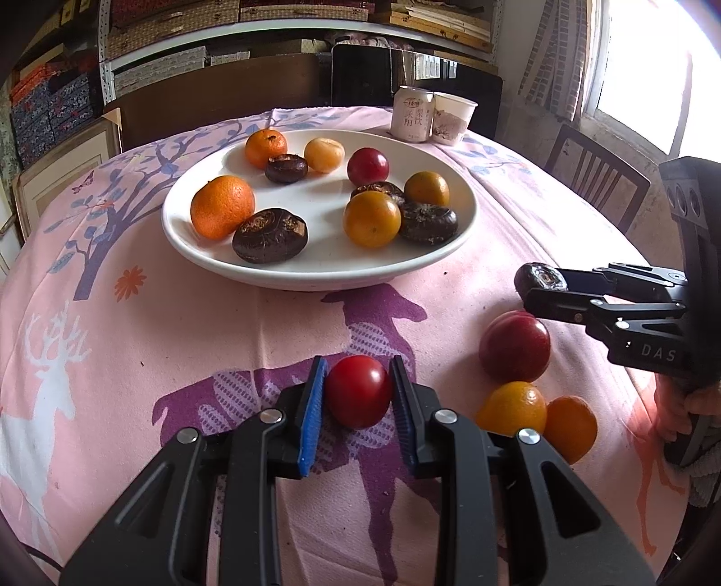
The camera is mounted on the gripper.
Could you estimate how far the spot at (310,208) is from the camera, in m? 0.216 m.
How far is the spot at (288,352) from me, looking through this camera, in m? 0.140 m.
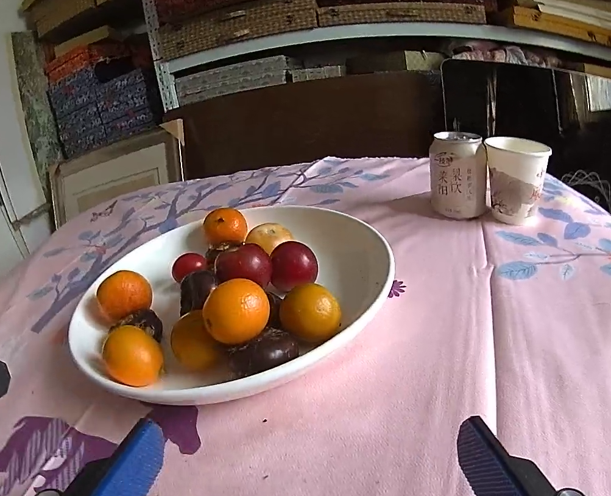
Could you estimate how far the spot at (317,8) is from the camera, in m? 1.022 m.
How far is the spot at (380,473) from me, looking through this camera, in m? 0.151 m.
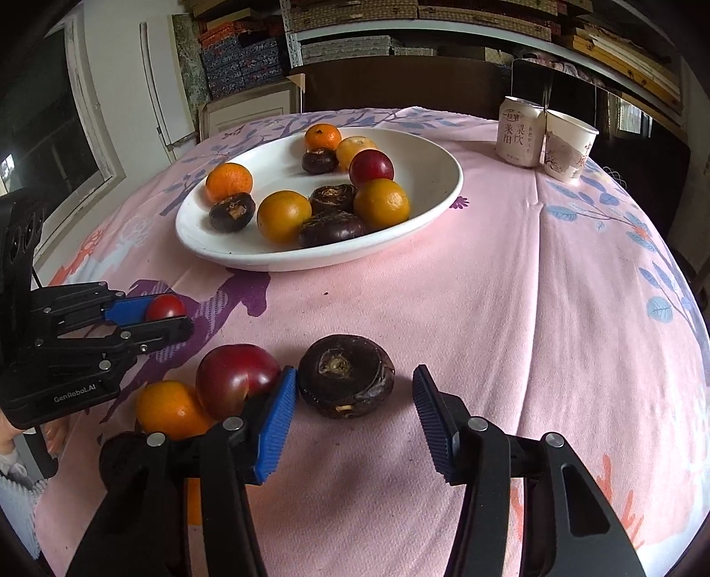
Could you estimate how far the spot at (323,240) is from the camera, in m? 0.150 m.
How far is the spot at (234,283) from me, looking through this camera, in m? 0.184 m.
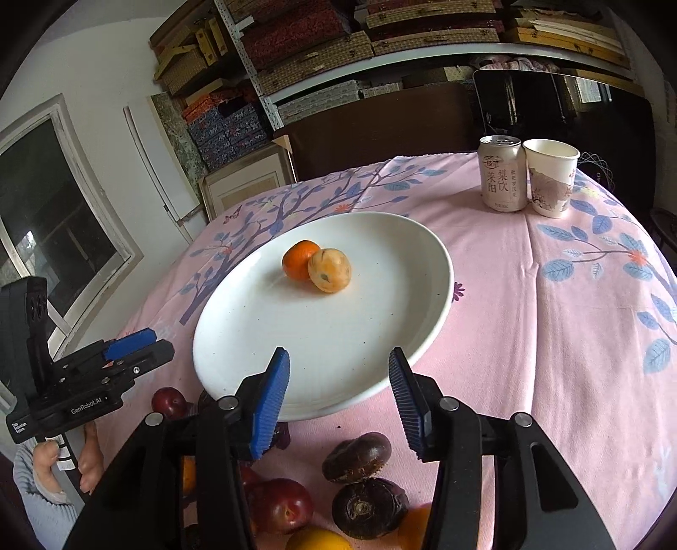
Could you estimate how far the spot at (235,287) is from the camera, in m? 0.301 m.
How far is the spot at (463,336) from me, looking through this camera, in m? 0.183 m.
